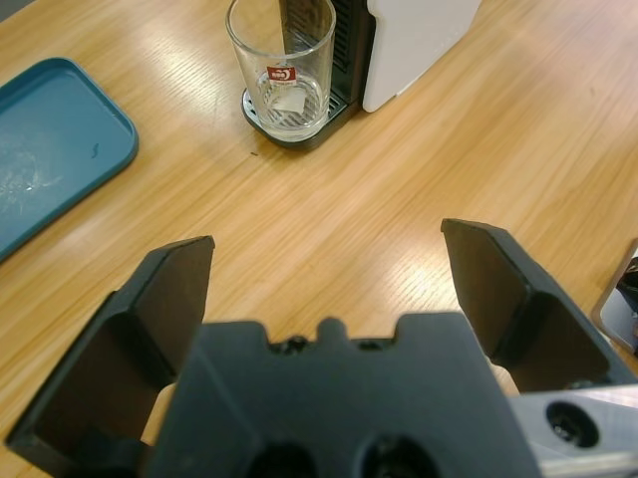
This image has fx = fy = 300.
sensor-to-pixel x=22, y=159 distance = 27.7 centimetres
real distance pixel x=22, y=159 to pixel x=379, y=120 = 35.2 centimetres
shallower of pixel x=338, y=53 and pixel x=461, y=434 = pixel x=461, y=434
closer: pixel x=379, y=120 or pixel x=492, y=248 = pixel x=492, y=248
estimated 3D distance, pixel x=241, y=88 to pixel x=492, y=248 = 31.5 centimetres
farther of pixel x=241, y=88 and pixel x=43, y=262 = pixel x=241, y=88
